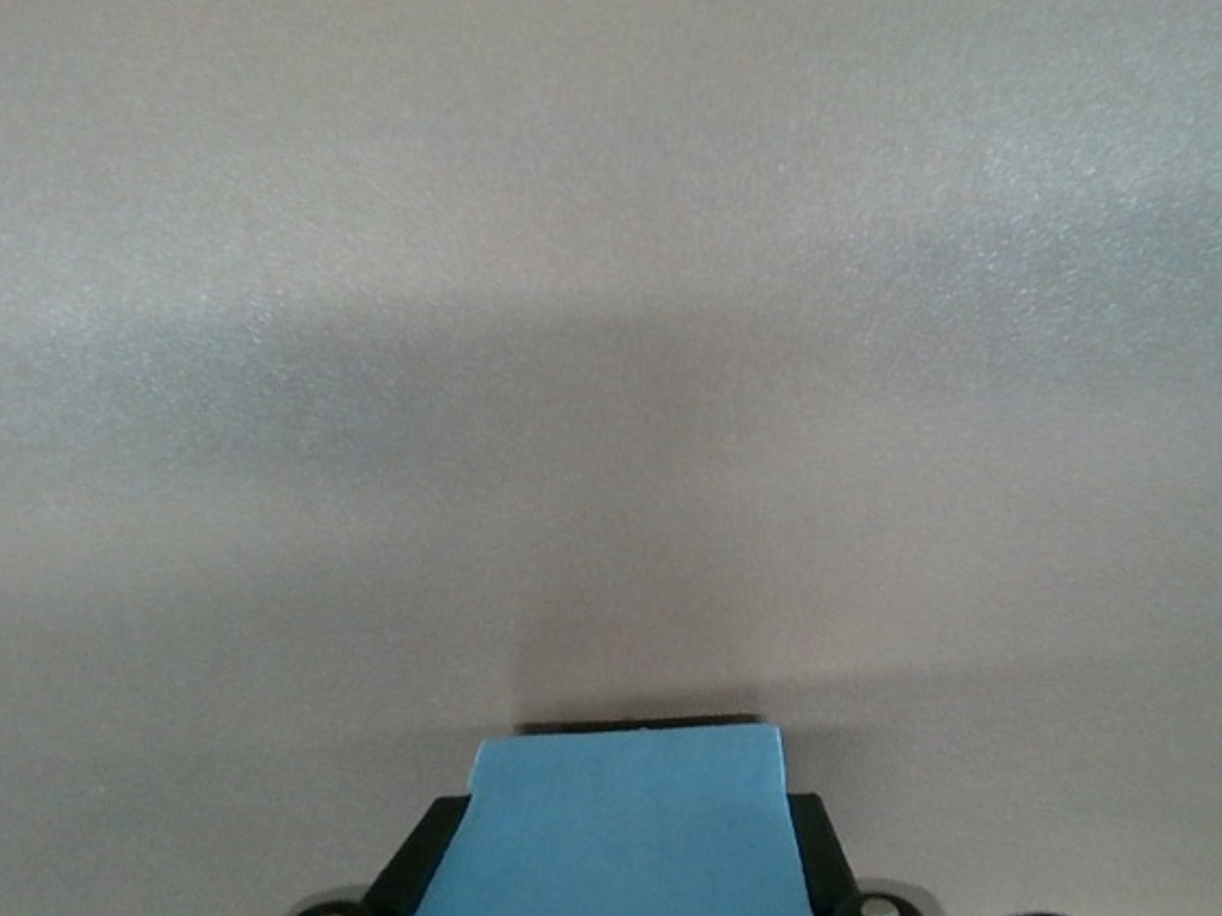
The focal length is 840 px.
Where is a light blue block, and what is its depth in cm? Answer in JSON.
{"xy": [617, 895], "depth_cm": 12.1}
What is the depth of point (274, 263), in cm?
15.5
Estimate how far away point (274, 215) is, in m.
0.153
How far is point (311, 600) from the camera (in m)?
0.171
